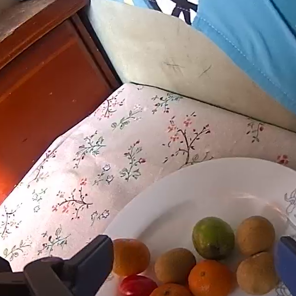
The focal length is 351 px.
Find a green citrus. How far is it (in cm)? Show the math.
Location: (213, 237)
Edge pixels: (192, 238), (234, 238)
Size in pixels = 234 - 192 = 42 px
Physical size ~ 3.0 cm
Distance = focal length * physical size / size in pixels = 351 * 3.0 / 42 = 25.1 cm
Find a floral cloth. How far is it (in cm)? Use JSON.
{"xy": [150, 136], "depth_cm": 38.0}
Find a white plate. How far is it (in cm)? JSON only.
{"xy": [244, 183], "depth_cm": 27.5}
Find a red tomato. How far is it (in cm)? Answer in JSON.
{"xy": [137, 287], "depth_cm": 23.6}
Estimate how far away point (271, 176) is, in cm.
26.5
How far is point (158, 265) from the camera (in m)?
0.239
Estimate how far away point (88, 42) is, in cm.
44.5
